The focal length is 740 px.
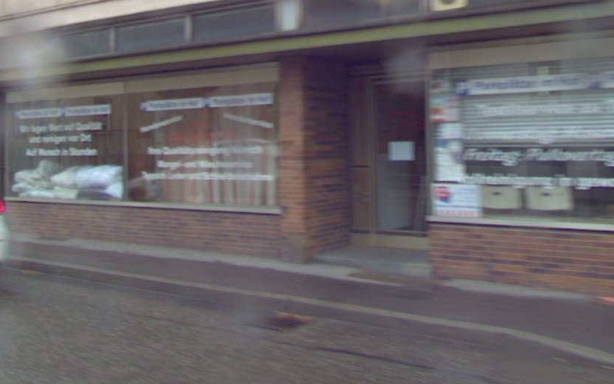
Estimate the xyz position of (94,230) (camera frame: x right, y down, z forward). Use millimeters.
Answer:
(-3076, 529, 10816)

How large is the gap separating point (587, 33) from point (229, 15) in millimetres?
4491

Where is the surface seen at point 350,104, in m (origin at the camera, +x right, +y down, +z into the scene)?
(0.54, -1.05, 9.07)

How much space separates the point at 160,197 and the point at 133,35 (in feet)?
7.87

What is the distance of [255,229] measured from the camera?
906 centimetres

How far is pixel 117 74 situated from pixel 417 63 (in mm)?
4384

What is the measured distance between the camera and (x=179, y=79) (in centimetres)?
967

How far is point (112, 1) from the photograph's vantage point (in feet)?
32.0

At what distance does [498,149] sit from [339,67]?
251 centimetres

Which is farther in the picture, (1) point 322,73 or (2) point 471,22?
(1) point 322,73

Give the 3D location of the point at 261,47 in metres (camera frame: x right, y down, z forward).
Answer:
(-0.51, -1.57, 8.18)

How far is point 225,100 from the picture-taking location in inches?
364

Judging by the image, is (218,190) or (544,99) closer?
(544,99)

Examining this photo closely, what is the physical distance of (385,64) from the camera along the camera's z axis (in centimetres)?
873

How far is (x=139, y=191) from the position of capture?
1045cm

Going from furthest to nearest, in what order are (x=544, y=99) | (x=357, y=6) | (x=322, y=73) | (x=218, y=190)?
(x=218, y=190)
(x=357, y=6)
(x=322, y=73)
(x=544, y=99)

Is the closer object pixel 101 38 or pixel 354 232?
pixel 354 232

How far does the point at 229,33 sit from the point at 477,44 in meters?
3.13

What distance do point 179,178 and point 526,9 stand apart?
5.85 metres

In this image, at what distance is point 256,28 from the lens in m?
8.63

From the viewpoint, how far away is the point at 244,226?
30.1 feet

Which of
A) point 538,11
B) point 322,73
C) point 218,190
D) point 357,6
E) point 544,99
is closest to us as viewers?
point 538,11

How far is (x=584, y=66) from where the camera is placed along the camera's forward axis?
6703mm
